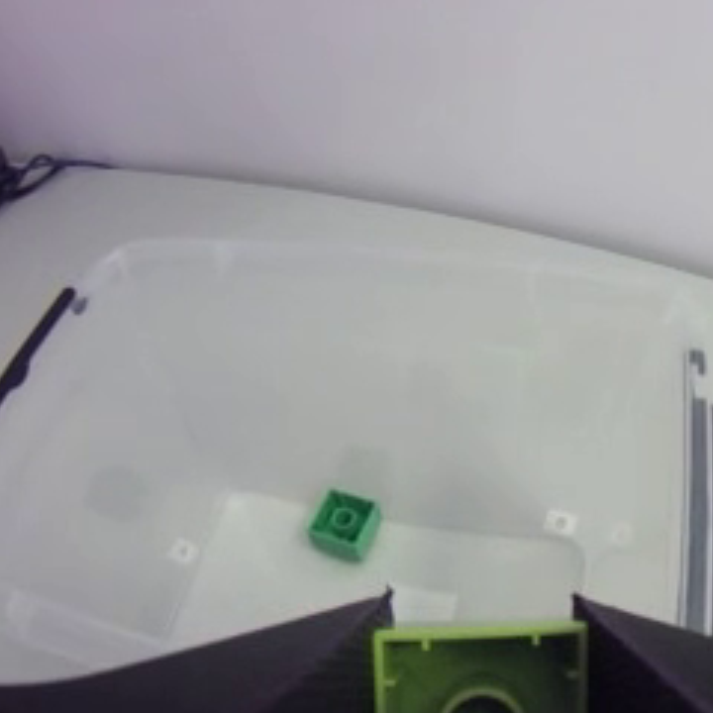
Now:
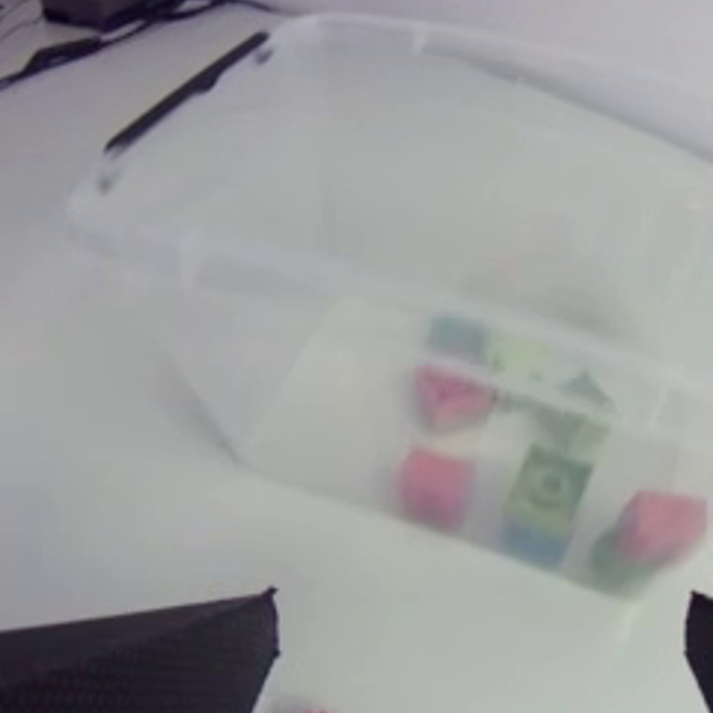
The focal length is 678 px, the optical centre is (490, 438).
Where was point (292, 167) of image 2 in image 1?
[126, 430]
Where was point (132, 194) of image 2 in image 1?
out of view
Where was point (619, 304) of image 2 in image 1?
[487, 483]
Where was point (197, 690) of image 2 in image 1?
on the gripper
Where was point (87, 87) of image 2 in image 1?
out of view
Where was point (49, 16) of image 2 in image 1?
out of view
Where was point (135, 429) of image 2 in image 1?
hidden
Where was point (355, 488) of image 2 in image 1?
out of view
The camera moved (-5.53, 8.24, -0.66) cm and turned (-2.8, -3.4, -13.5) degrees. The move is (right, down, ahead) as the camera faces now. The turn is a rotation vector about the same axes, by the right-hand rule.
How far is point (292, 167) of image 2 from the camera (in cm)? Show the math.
Same point in image 1: (126, 430)
Lens distortion: too large to triangulate
Estimated depth ≈ 32.6 cm
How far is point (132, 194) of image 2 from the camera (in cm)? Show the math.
Same point in image 1: out of view, so can't triangulate
Estimated depth ≈ 22.3 cm
